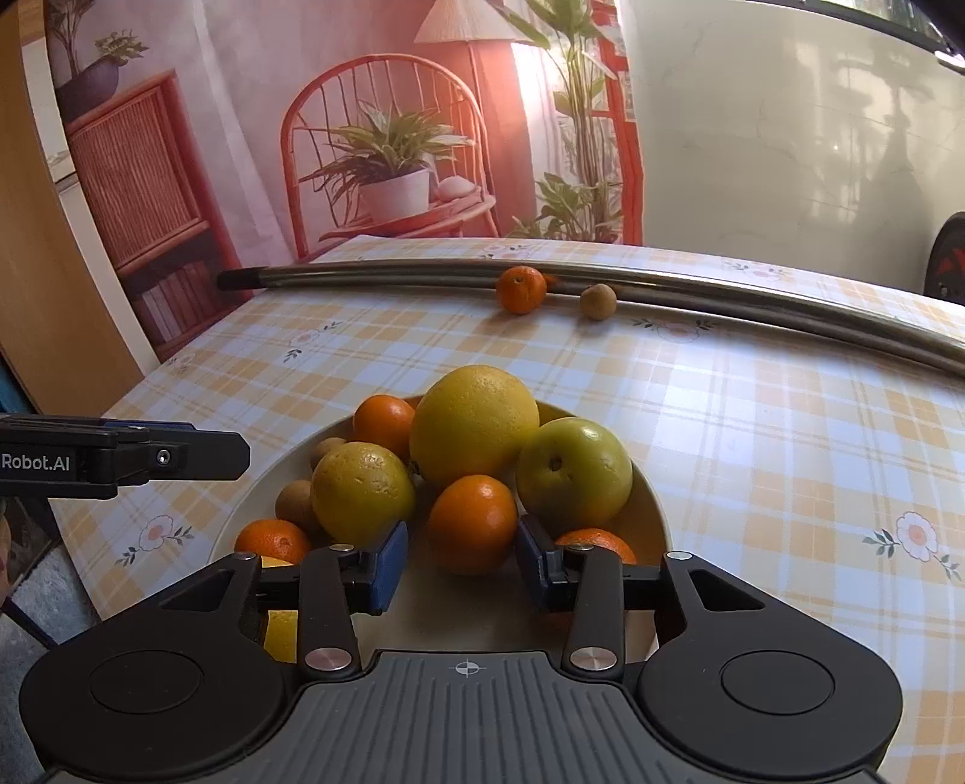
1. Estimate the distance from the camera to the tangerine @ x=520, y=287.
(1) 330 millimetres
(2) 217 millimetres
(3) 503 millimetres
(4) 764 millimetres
1
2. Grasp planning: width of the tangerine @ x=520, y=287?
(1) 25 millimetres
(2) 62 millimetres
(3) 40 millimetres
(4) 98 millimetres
3
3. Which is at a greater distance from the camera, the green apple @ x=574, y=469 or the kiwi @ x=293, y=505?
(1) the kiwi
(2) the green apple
1
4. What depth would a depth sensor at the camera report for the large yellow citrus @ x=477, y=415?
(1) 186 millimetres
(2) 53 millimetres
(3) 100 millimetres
1
